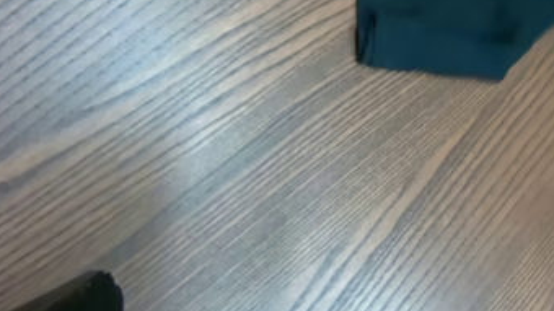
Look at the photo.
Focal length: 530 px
Need depth of the spot at pixel (471, 176) from the camera.
Answer:
38.6 centimeters
From where this photo was taken, how far away is the spot at pixel (553, 192)?
Answer:
40.6 centimeters
Depth-wise, the spot at pixel (100, 122) or the spot at pixel (452, 134): which comes first?
Answer:
the spot at pixel (100, 122)
Estimate how far from the lens the spot at pixel (419, 132) is.
Answer:
37.3 centimeters
